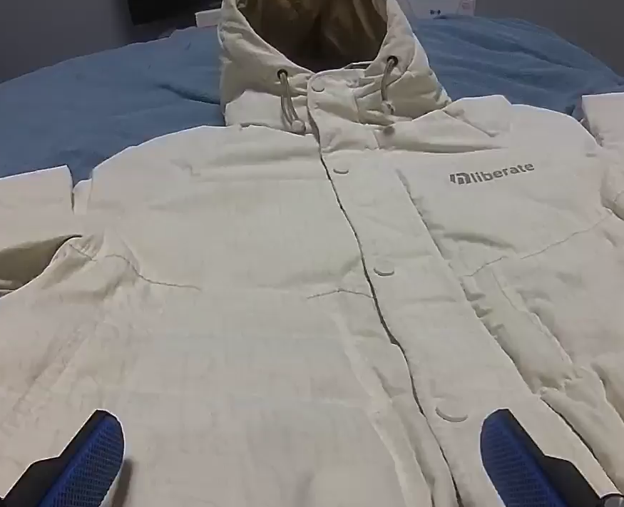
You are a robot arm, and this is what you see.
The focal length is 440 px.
The camera sees the spot at pixel <185, 243> at a depth of 31.4 cm.
The distance from the camera to the cream hooded jacket at <289, 283> is 28.0 cm.
Measured from the camera, the closer of the spot at pixel <366, 287> and the blue blanket at <75, 112> is the spot at pixel <366, 287>.
The spot at pixel <171, 73> is farther from the camera than the spot at pixel <609, 199> by 41.6 cm.
